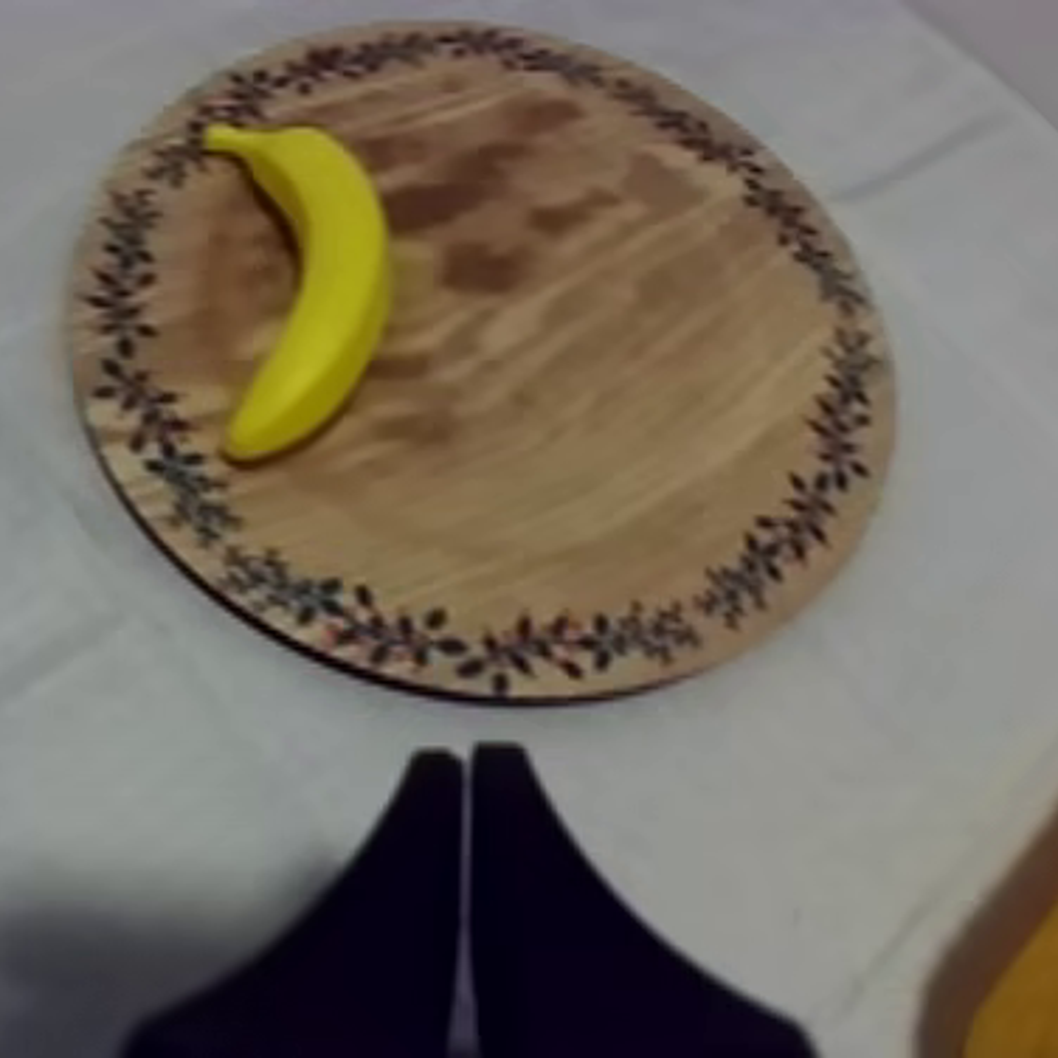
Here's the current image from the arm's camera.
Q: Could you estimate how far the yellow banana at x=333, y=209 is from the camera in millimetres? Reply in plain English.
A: Roughly 355 mm.
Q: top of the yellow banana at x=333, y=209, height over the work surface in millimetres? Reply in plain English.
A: Its top is 35 mm up.
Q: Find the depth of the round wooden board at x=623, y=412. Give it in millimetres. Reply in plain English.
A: Roughly 378 mm.
